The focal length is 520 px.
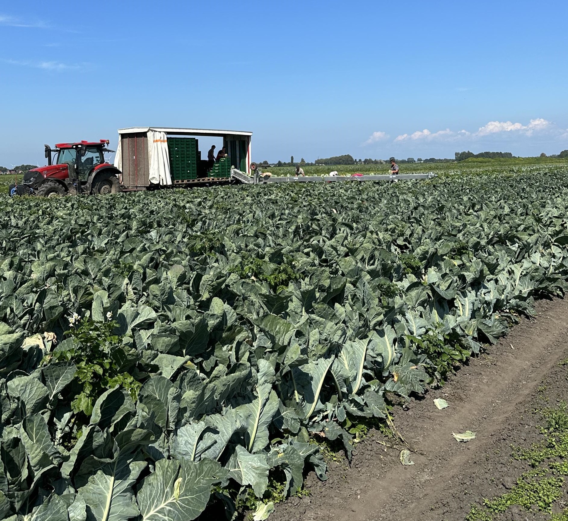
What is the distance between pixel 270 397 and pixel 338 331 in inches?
37.9

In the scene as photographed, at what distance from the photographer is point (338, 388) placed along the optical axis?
12.6ft

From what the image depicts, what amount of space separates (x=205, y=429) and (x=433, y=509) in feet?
4.97

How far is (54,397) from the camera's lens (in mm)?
2941

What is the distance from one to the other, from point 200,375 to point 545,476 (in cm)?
236

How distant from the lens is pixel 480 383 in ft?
16.6

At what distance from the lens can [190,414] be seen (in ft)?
9.60

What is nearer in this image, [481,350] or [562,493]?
[562,493]

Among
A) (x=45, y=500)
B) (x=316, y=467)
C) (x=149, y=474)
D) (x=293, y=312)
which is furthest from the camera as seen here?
(x=293, y=312)

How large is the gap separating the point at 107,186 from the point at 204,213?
12027mm

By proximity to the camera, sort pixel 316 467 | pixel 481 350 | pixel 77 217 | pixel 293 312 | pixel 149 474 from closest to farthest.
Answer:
pixel 149 474 < pixel 316 467 < pixel 293 312 < pixel 481 350 < pixel 77 217

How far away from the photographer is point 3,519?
7.19ft

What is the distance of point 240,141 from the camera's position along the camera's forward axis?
27.5m

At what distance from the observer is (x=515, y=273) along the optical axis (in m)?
7.04

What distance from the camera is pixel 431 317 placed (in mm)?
5422

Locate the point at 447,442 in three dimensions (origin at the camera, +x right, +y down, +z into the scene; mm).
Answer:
(1274, 1420, 4027)

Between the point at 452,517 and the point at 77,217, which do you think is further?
the point at 77,217

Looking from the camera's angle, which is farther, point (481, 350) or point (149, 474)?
point (481, 350)

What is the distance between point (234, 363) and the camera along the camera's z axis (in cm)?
347

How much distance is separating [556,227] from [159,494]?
889cm

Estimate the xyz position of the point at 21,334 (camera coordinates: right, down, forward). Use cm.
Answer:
(-165, 46, 324)

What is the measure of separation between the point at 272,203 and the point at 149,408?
9.78 metres

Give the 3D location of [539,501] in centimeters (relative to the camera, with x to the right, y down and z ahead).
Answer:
(156, 147, 314)
